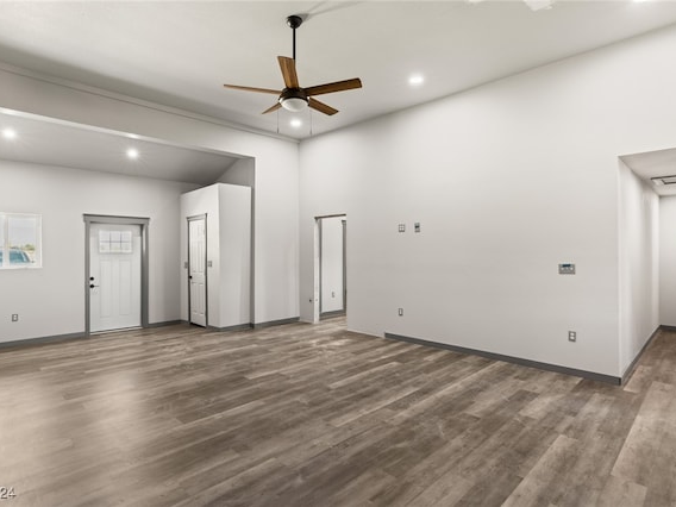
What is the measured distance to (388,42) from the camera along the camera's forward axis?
167 inches

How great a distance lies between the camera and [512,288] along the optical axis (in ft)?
16.5

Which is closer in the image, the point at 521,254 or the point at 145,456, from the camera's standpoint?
the point at 145,456

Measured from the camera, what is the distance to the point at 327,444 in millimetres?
2907

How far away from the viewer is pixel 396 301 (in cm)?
634

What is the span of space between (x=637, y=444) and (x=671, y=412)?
922 mm

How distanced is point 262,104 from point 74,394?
458 centimetres

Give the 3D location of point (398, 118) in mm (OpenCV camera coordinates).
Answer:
(981, -2214, 6305)

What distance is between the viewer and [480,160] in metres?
5.33

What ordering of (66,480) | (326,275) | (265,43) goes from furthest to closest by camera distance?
1. (326,275)
2. (265,43)
3. (66,480)

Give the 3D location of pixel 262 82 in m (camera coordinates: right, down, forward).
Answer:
(-1.03, -2.33, 5.20)

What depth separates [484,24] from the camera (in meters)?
3.92

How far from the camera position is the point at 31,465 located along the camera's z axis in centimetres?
258

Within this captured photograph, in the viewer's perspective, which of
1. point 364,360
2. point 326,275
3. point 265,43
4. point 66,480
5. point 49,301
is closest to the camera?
point 66,480

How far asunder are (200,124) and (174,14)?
9.41 ft

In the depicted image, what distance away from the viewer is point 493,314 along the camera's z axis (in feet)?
17.0

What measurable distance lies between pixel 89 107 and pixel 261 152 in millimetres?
2905

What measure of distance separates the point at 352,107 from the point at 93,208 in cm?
496

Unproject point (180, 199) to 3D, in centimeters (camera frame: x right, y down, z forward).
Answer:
(-331, -114, 796)

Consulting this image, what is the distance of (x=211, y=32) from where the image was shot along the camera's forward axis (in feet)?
13.1

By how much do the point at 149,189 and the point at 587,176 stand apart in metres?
7.31

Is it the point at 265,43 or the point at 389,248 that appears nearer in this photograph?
the point at 265,43

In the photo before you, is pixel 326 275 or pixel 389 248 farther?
pixel 326 275
